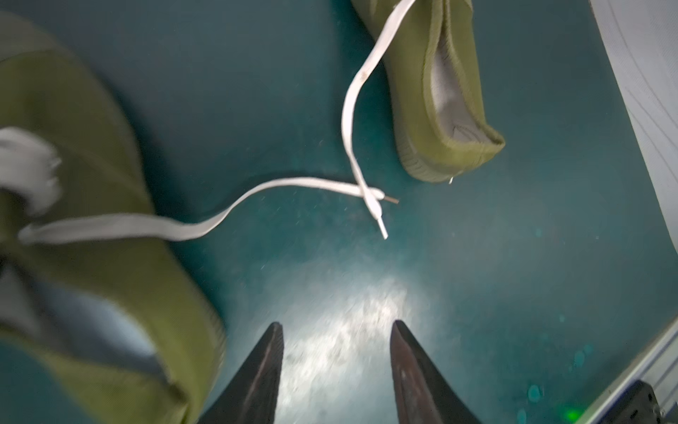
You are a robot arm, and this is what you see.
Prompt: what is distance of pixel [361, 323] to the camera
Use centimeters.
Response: Depth: 21.8 cm.

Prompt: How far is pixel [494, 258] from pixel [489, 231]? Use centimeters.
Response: Straight line: 2.8 cm.

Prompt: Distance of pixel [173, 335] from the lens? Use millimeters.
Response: Looks like 139 mm.

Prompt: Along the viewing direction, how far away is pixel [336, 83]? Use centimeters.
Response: 21.8 cm.

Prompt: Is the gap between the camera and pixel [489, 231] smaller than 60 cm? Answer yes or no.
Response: yes

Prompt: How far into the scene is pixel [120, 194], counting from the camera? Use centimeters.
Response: Roughly 13.9 cm.

